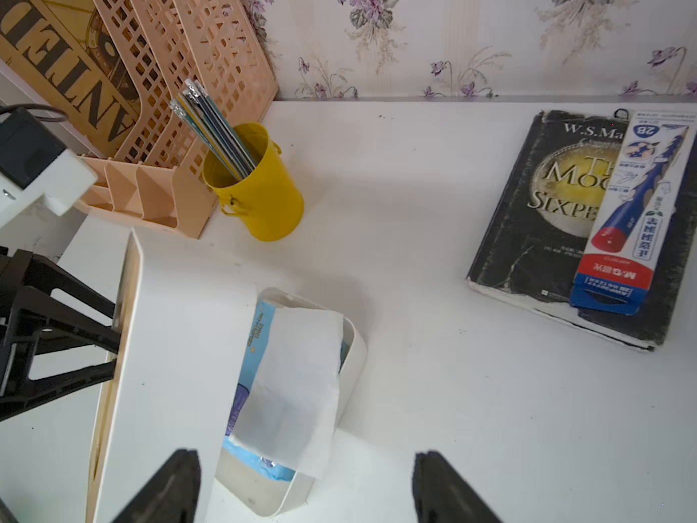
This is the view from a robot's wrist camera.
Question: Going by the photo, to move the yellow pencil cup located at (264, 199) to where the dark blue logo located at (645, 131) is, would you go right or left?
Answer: right

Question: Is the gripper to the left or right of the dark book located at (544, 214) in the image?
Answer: left

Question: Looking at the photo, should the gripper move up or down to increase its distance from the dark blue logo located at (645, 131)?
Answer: down

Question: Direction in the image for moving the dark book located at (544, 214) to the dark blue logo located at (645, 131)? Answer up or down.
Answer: up

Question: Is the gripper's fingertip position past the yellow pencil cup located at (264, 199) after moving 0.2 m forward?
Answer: nope

